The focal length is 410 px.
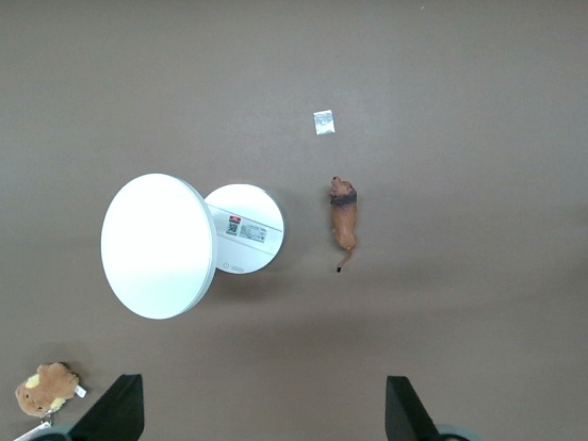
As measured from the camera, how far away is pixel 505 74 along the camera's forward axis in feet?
1.78

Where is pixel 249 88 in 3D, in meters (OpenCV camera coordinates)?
(-0.059, -0.175, 0.553)

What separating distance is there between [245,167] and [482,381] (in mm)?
445

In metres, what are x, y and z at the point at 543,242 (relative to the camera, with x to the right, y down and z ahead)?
(0.339, 0.030, 0.557)

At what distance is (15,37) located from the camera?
1.825 ft

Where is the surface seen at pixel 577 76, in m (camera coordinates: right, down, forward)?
(0.370, -0.188, 0.540)

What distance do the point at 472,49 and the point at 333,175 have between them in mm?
242

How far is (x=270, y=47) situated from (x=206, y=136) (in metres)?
0.14

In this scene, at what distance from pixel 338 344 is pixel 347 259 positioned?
122mm

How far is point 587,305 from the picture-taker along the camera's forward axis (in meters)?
0.56

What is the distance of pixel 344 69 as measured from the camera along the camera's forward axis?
1.796 ft

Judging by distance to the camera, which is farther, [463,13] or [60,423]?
[60,423]

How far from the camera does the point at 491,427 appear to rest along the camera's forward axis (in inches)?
22.72

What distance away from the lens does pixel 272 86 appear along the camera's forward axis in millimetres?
552

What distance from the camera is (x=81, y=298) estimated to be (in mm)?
581

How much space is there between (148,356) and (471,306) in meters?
0.46

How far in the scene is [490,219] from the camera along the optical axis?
0.56 m

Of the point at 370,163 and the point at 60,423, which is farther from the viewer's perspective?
the point at 60,423

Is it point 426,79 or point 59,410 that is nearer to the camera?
point 426,79

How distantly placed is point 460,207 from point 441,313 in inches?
5.85

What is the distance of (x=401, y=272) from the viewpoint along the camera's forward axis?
565 millimetres
